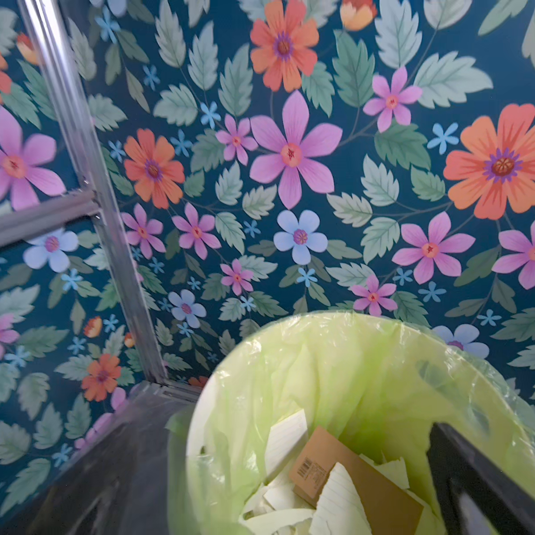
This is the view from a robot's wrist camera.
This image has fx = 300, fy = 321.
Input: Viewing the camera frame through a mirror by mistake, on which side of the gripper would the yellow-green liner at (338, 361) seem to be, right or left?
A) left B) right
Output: A
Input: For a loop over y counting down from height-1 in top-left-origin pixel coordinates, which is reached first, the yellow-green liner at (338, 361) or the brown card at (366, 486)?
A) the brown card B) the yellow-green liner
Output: A
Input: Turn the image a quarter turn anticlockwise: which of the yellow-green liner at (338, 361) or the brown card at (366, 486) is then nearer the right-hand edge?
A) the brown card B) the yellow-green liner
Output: A
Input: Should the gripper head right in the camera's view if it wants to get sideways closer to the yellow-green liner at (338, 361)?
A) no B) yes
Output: B
